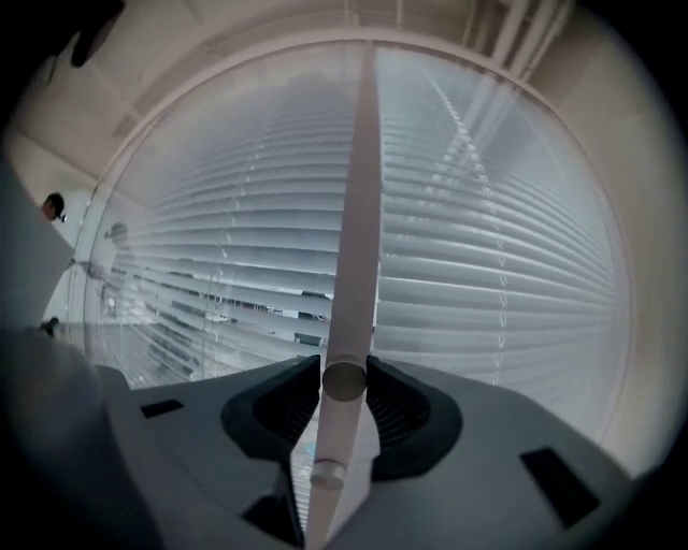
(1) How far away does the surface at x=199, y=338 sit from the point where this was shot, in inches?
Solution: Approximately 5.7 inches
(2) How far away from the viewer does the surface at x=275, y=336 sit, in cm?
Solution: Approximately 13.9 centimetres
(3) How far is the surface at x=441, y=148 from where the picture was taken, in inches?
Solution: Approximately 6.7 inches
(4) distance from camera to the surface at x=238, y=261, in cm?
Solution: Approximately 15.5 centimetres
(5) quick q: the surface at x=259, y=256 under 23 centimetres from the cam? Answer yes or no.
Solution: Yes
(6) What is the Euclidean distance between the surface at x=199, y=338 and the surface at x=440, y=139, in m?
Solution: Approximately 0.411 metres
